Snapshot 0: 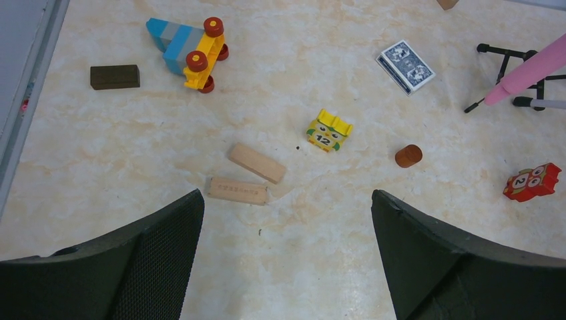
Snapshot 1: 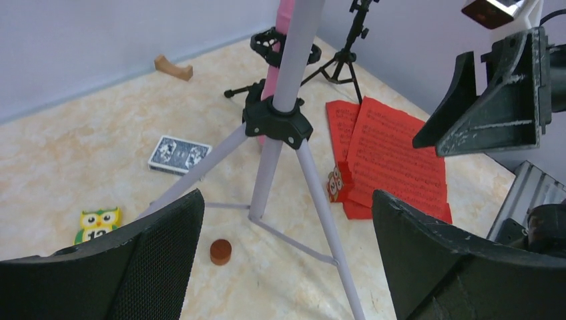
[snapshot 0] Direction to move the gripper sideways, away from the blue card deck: left.
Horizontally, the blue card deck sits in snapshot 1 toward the left.
